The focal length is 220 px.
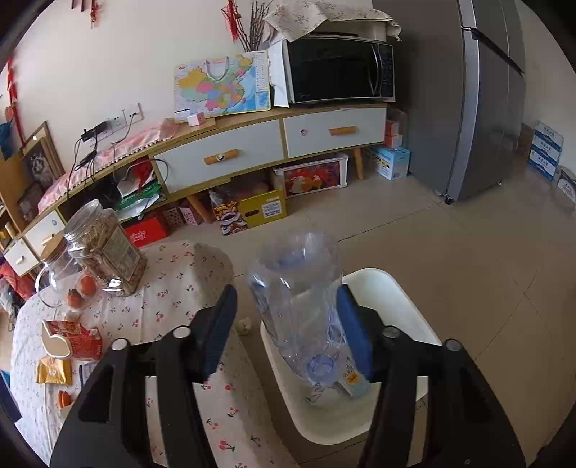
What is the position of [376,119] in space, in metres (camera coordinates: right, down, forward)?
(0.386, -0.506, 0.821)

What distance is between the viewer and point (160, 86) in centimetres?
69.3

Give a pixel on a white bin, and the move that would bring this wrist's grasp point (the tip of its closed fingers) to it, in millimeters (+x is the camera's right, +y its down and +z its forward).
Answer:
[389, 288], offset (164, 51, 201)

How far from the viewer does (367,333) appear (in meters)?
0.074

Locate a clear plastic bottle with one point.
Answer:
(299, 302)

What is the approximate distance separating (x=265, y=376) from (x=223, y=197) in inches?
26.33

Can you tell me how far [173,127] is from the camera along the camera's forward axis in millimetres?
732

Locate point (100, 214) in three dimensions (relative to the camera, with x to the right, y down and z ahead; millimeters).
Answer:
(-281, -31, 243)

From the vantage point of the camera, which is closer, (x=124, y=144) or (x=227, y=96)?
(x=124, y=144)

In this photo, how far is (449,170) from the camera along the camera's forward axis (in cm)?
76.4

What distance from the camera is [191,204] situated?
0.864 meters

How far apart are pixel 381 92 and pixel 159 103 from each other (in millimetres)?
956

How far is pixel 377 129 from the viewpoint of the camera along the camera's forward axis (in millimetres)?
857

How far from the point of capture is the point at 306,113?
0.735 m

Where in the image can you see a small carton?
(355, 382)

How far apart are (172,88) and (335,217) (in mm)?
917

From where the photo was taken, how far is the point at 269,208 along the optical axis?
853 millimetres

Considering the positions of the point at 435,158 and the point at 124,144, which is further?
the point at 435,158

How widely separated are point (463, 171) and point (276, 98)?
0.831m

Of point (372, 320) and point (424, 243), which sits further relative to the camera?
point (424, 243)
